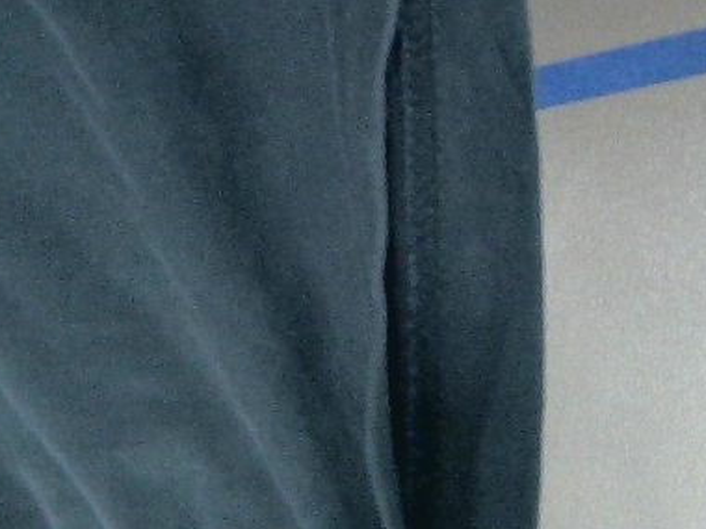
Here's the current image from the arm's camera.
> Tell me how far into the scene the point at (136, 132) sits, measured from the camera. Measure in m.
~0.174 meters
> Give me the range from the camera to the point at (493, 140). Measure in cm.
~14.6 centimeters
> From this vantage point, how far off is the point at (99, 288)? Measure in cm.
~20.0 centimeters
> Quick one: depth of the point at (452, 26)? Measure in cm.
~14.6 centimeters
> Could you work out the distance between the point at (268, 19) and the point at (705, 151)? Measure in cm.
~10.1 centimeters
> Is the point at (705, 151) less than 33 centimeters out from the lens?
yes
